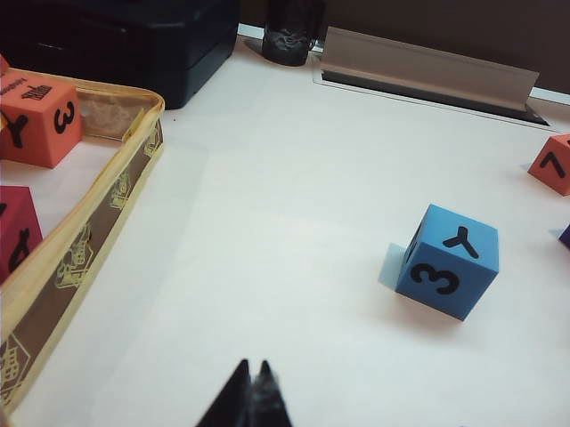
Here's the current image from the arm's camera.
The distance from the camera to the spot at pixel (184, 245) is 288 millimeters.
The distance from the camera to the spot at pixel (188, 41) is 412 millimeters.
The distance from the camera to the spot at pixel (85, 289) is 242 millimeters.
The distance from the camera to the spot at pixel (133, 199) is 312 millimeters.
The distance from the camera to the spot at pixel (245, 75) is 573 millimeters.
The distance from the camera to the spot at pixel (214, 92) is 502 millimeters.
